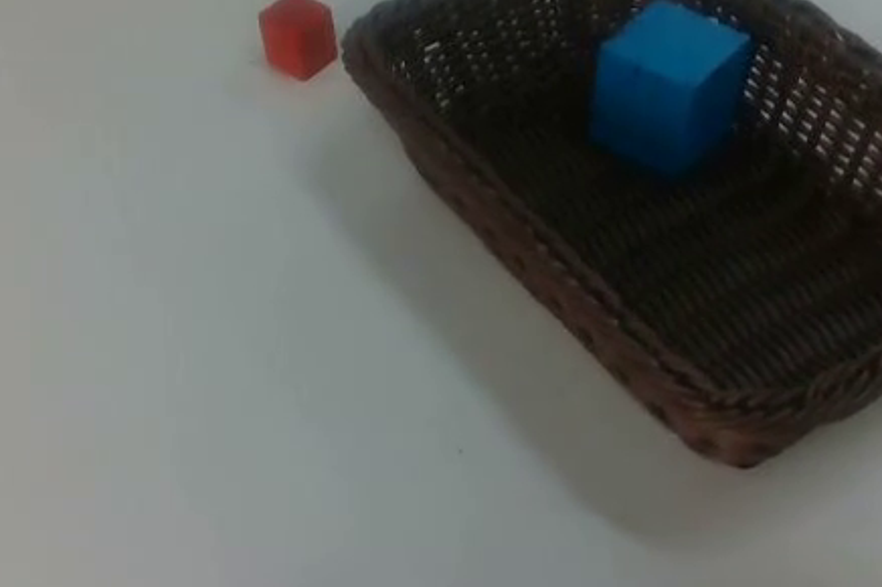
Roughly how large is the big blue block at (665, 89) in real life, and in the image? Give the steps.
Physical size ≈ 7.0 cm
Endpoints: (637, 160), (696, 12)
Size in pixels = √((696 - 637)² + (160 - 12)²) = 159 px
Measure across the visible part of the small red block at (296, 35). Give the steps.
Physical size ≈ 3.7 cm
Endpoints: (263, 43), (332, 28)
Size in pixels = √((332 - 263)² + (43 - 28)²) = 71 px
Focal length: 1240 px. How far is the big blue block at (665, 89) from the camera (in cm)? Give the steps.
Depth = focal length × physical size / size in pixels = 1240 × 7.0 / 159 = 54.6 cm
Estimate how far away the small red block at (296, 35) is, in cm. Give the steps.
Depth = focal length × physical size / size in pixels = 1240 × 3.7 / 71 = 64.6 cm
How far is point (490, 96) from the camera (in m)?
0.611
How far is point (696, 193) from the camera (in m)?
0.567
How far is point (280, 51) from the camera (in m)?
0.652
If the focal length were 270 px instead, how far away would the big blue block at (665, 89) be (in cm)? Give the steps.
Depth = focal length × physical size / size in pixels = 270 × 7.0 / 159 = 11.9 cm
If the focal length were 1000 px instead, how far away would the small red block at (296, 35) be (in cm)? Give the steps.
Depth = focal length × physical size / size in pixels = 1000 × 3.7 / 71 = 52.1 cm
